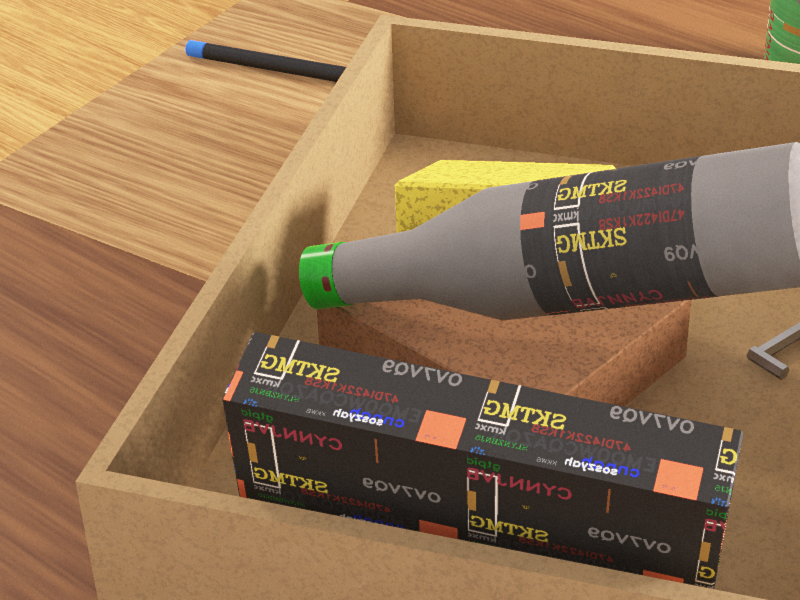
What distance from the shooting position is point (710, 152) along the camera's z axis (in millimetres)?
944

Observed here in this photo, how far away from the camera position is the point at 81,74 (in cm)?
246.5

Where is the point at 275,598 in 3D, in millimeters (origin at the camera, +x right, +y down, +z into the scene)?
(-49, 117, 666)

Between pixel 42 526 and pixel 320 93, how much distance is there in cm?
38.9

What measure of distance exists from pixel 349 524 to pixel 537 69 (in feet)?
1.27

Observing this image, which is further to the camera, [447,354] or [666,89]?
[666,89]

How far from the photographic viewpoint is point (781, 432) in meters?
0.78

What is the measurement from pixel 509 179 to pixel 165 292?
0.20m

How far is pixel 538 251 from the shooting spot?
720mm

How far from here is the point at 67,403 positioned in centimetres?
81.5

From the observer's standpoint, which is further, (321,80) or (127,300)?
(321,80)

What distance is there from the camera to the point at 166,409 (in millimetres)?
716

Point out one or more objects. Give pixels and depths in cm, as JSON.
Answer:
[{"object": "bottle", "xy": [586, 241], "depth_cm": 71.1}, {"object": "pen", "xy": [264, 60], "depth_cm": 106.3}]

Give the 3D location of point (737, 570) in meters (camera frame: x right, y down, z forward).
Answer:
(0.141, 0.113, 0.711)

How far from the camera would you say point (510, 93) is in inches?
37.77

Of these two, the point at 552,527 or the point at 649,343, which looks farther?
the point at 649,343

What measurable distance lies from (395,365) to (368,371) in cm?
1.0

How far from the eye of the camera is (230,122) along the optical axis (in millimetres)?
1019
